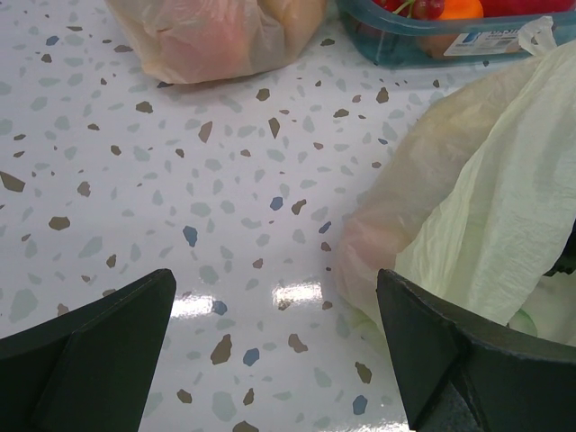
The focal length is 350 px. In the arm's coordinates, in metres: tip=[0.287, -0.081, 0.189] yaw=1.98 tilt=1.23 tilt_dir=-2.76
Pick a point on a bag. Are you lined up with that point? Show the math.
Bag: pixel (504, 198)
Spot straight below the gripper: (269, 322)
Offset right in the image ≈ 0.124 m
Offset up in the image ≈ 0.048 m
Image right, in the arm's axes = (cos(yaw), sin(yaw)) = (cos(1.98), sin(1.98)) = (-0.398, 0.917)
Image up, in the arm's axes = (-sin(yaw), cos(yaw)) = (-0.917, -0.398)
Move = offset right × image right + offset up × image up = 0.124 × (-0.398, 0.917) + 0.048 × (-0.917, -0.398) = (-0.093, 0.095) m
New position = tip + move = (0.287, -0.081) + (-0.093, 0.095) = (0.194, 0.014) m
Distance to move = √((-0.093)² + 0.095²) = 0.133 m
Lined up (within 0.02 m)? 0.133 ≥ 0.02, so no
